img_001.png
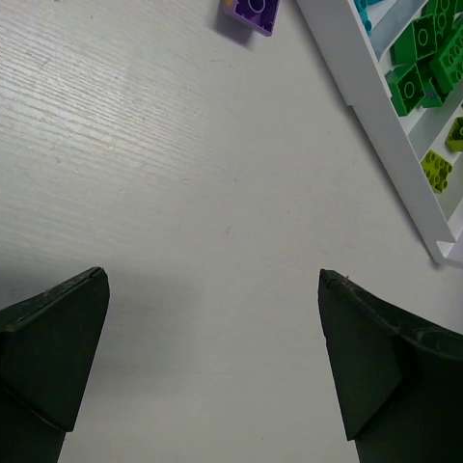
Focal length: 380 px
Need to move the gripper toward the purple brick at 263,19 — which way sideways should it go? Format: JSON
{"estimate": "right"}
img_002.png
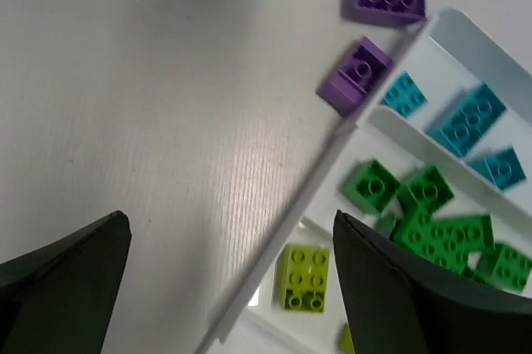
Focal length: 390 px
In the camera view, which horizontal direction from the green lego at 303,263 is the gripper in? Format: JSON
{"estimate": "left"}
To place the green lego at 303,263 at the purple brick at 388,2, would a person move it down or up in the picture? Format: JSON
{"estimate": "up"}
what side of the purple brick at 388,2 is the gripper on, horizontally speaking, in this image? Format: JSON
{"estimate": "left"}
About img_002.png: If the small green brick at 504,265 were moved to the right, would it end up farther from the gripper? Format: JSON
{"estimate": true}
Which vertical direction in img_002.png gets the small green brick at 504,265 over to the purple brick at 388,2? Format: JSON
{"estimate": "up"}
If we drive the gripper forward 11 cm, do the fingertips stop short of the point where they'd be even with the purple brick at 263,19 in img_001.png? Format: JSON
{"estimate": true}
